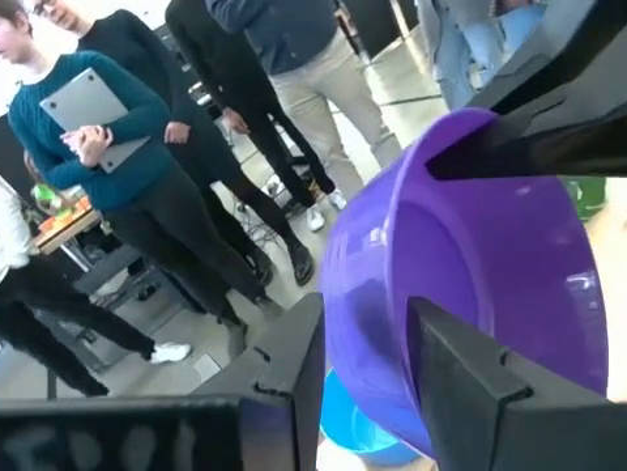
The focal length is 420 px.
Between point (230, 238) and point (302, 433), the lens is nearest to point (302, 433).
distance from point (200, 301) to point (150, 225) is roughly 1.6 ft
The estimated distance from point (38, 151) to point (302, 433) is 6.4 ft.
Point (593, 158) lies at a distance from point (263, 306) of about 6.9 ft.
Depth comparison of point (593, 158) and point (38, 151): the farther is point (38, 151).
